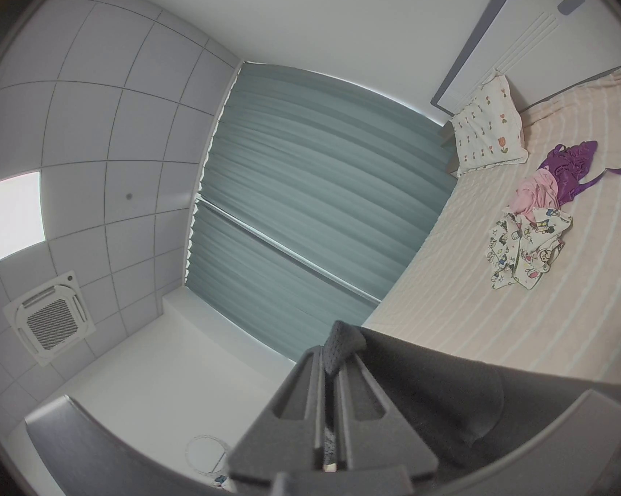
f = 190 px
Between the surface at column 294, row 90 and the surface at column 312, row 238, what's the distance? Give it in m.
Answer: The real-world distance between the surface at column 294, row 90 and the surface at column 312, row 238 is approximately 1.55 m.
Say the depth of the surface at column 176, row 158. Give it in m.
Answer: The distance from the camera to the surface at column 176, row 158 is 1.73 m.
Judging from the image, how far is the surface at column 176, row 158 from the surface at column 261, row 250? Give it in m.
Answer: Straight-line distance, the surface at column 176, row 158 to the surface at column 261, row 250: 1.45 m.
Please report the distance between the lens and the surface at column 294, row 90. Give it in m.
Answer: The surface at column 294, row 90 sits 1.56 m from the camera.
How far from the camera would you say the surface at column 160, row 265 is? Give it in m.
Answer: From the lens, the surface at column 160, row 265 is about 2.22 m away.
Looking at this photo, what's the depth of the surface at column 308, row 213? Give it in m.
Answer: The distance between the lens and the surface at column 308, row 213 is 1.87 m.
